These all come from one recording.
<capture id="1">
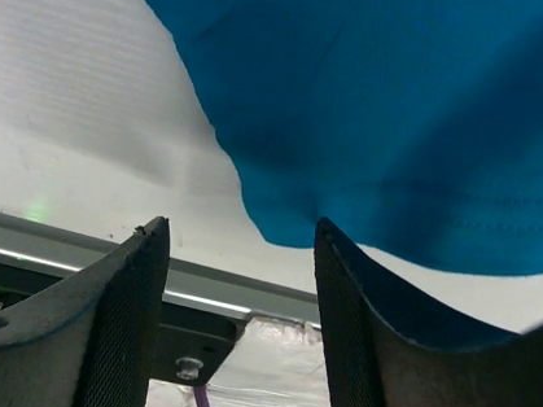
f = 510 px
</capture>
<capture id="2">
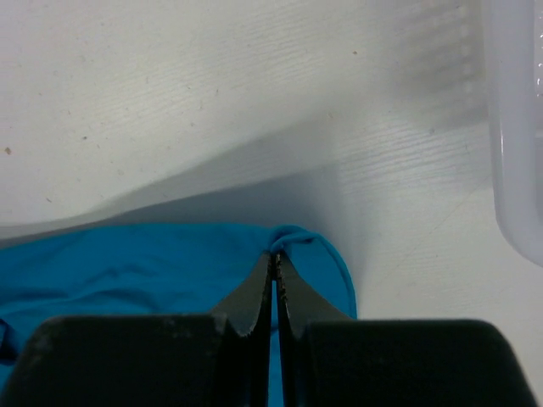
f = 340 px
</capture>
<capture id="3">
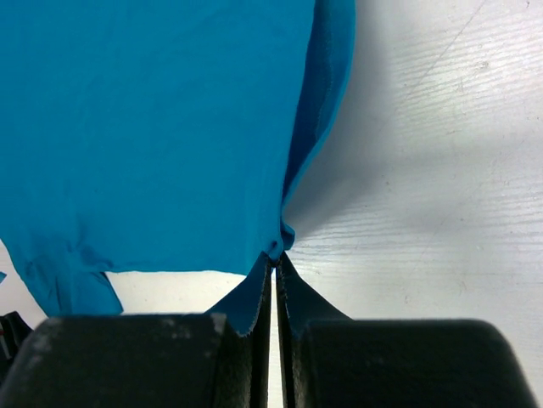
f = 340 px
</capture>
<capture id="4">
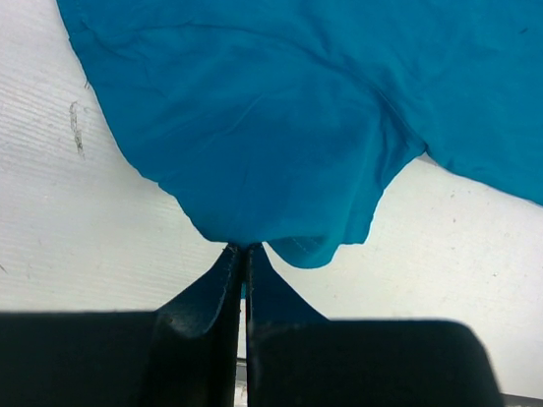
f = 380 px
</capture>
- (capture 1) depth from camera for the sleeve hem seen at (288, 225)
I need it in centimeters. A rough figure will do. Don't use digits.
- sixteen centimetres
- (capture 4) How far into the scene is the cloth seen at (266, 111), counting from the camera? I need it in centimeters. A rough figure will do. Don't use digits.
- twenty-one centimetres
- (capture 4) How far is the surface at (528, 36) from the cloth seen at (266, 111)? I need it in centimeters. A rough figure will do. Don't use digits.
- seventeen centimetres
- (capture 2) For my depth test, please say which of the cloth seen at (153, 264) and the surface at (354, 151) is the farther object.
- the cloth seen at (153, 264)
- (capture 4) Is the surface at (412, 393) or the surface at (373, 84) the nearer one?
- the surface at (412, 393)
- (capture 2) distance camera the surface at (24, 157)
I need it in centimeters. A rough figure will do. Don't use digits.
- twenty-six centimetres
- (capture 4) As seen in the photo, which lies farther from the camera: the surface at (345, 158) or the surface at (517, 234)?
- the surface at (517, 234)
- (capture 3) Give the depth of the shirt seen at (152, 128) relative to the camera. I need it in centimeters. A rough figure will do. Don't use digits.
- thirty centimetres
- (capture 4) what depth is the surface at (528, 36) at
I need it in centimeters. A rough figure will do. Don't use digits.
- twenty-four centimetres
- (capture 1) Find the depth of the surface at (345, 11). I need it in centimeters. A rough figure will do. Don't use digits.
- ten centimetres
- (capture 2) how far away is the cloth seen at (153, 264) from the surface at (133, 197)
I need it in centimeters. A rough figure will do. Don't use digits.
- six centimetres
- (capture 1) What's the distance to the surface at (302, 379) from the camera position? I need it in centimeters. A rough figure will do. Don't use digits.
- twenty-six centimetres
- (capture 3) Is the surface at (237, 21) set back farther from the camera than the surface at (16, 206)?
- nope
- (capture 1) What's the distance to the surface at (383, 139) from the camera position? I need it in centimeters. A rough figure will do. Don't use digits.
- thirteen centimetres
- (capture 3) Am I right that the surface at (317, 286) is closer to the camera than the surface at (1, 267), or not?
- yep
